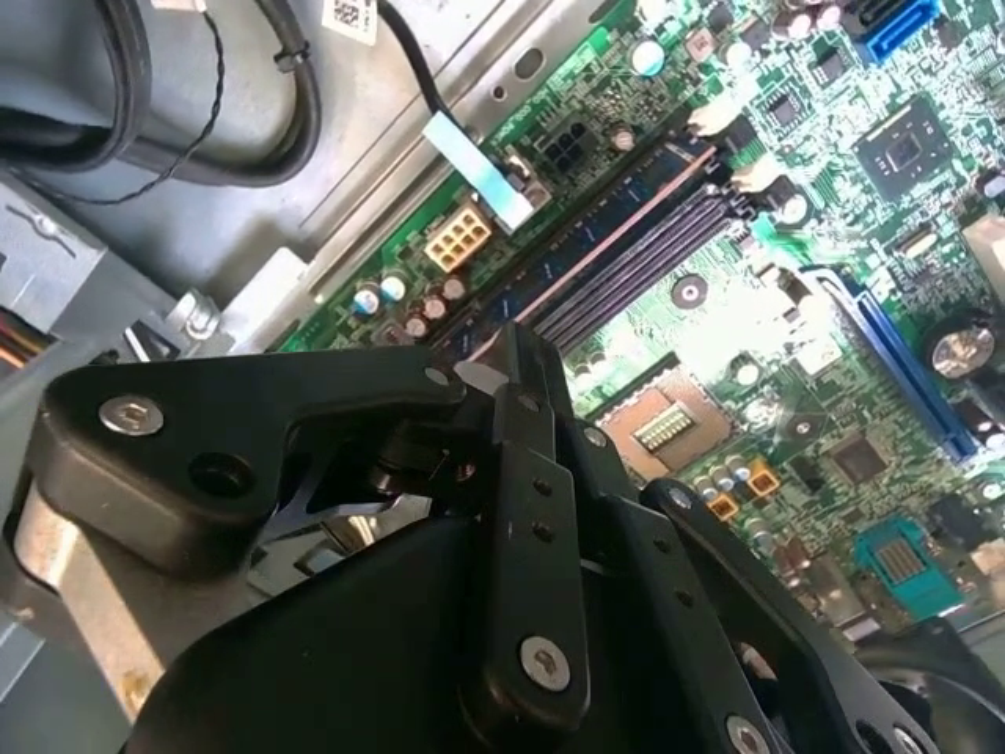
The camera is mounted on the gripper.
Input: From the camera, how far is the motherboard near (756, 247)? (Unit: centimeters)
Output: roughly 19.6 centimeters
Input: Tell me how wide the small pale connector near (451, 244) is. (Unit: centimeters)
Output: roughly 1.2 centimeters
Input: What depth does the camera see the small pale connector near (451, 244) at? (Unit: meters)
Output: roughly 0.182 meters
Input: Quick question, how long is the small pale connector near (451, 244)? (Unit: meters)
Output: roughly 0.020 meters
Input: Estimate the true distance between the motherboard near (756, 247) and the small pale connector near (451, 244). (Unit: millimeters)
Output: roughly 96 millimeters
